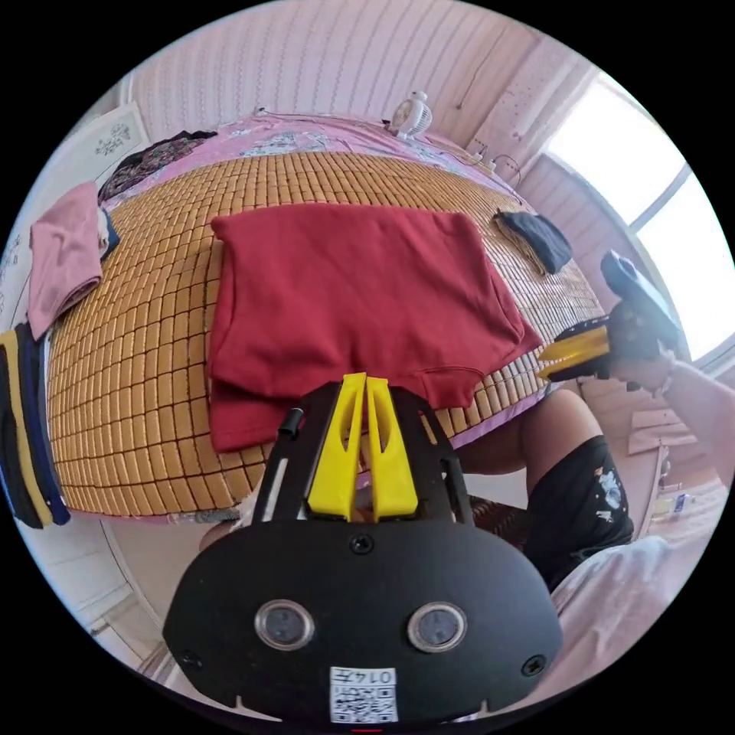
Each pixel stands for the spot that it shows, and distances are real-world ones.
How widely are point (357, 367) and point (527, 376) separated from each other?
0.399 meters

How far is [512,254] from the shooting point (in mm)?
598

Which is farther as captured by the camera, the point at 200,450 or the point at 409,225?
the point at 409,225

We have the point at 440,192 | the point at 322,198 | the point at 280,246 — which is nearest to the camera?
the point at 280,246

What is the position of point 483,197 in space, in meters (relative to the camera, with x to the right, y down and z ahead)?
(0.566, -0.873, 0.759)

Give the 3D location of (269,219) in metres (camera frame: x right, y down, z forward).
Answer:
(-0.180, -0.282, 0.307)

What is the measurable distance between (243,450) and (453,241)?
0.578m

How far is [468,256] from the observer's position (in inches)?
16.46

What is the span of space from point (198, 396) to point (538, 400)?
0.732 metres

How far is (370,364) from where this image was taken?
32.1 centimetres

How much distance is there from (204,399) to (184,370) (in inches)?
2.37

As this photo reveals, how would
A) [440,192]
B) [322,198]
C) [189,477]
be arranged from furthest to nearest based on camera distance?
[440,192]
[322,198]
[189,477]

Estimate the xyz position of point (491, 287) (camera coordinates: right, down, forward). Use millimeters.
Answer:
(274, -194, 413)

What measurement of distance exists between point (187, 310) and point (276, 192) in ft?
1.379

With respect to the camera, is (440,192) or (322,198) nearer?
(322,198)

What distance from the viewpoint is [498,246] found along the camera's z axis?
0.589 m

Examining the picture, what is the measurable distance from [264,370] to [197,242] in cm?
37.4

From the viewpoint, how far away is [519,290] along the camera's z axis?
0.527m

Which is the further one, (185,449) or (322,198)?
(322,198)

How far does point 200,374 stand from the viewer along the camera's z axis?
26.0 cm

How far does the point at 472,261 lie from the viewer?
41.7cm

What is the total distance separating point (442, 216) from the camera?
0.433 metres

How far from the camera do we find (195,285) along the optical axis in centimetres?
29.4
